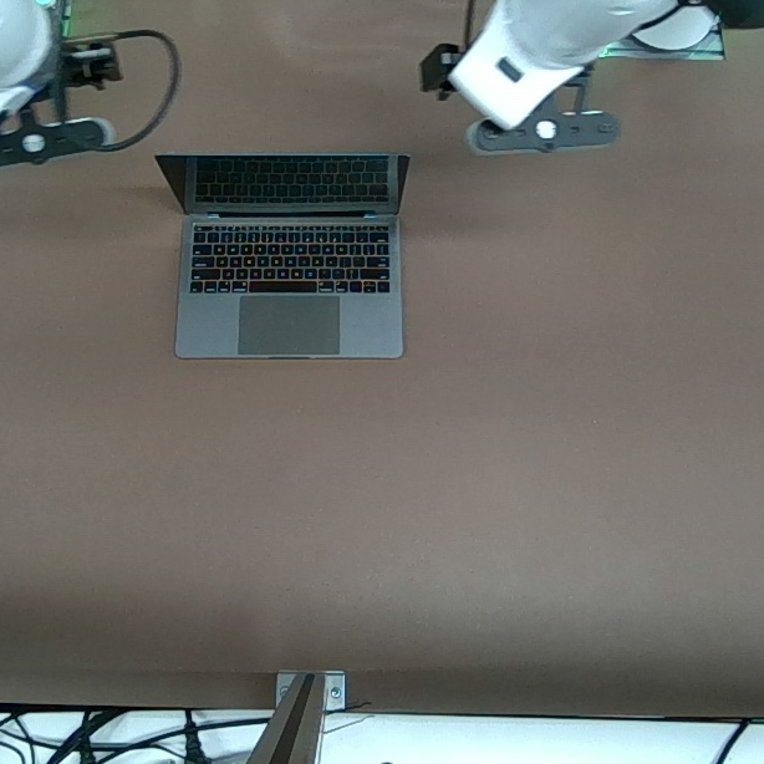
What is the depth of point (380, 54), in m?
1.23
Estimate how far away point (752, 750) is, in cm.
94.8
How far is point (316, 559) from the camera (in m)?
1.01
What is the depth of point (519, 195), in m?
1.17
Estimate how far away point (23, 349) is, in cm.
109.4
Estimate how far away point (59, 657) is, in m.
0.97
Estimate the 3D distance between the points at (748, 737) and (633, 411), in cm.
39.8
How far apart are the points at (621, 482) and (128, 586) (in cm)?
63.5
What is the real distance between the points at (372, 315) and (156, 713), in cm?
56.1
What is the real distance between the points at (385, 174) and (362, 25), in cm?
26.8
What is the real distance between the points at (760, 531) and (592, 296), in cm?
36.3
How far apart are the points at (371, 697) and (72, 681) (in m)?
0.35
